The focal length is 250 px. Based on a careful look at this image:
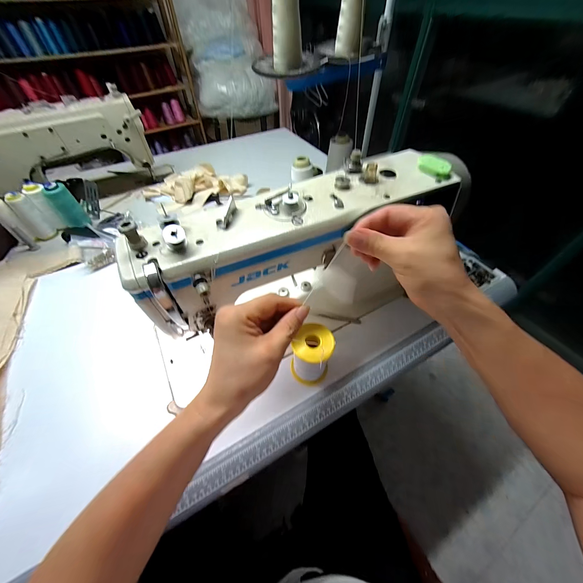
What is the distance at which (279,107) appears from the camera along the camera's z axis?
4.893 ft

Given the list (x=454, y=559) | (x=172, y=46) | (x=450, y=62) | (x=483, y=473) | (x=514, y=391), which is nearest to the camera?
(x=514, y=391)

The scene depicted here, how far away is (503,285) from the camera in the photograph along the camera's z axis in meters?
0.513

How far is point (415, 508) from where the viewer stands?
84.2cm

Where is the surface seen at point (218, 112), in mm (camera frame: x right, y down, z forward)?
(-398, -969, 1340)

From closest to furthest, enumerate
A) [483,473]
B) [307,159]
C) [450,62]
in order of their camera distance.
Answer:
[307,159]
[483,473]
[450,62]

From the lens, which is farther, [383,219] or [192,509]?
[192,509]

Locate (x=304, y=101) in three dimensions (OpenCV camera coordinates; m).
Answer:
(0.083, -1.207, 1.574)

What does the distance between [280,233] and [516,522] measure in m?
1.286

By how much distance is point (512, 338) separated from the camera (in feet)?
0.706

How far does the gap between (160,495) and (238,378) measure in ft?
0.401

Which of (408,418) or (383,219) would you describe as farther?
(408,418)

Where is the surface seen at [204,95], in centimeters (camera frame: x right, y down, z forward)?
(-46.9, -106.3, 133.8)

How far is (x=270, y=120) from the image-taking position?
4.942 feet

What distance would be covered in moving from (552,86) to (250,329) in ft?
7.773

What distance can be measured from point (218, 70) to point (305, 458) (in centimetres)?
175.0

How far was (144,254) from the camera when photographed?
0.849ft

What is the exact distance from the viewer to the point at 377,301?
47.4 cm

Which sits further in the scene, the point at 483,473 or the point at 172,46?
the point at 172,46

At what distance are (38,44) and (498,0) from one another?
5.717 ft

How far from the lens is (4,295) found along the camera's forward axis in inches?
25.96

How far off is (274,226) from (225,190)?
20.26 inches

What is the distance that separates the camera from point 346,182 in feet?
1.077
